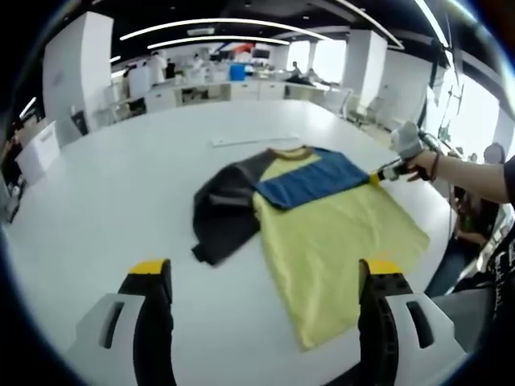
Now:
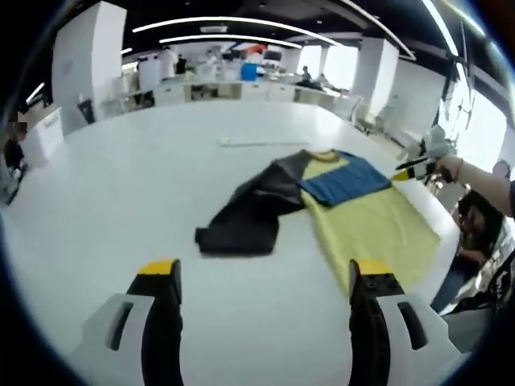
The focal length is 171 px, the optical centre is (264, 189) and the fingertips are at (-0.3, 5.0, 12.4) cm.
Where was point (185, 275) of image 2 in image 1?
[175, 276]
